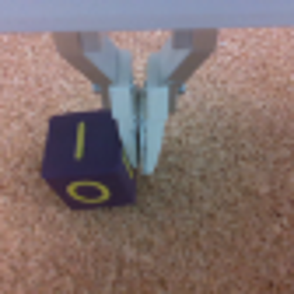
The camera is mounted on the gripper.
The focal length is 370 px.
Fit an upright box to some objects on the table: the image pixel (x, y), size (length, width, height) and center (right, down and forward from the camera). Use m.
1. dark purple cube: [85, 159]; [0.037, 0.031, 0.050]; [-0.025, 0.010, 0.175] m

